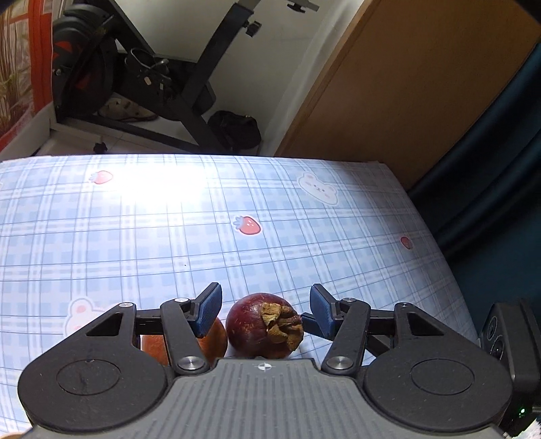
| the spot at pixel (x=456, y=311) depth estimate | 30.8 cm. |
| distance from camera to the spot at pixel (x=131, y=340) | 6.5 cm. |
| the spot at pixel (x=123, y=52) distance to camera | 63.1 cm. |
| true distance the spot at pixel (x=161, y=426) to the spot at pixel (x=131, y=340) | 3.4 cm. |
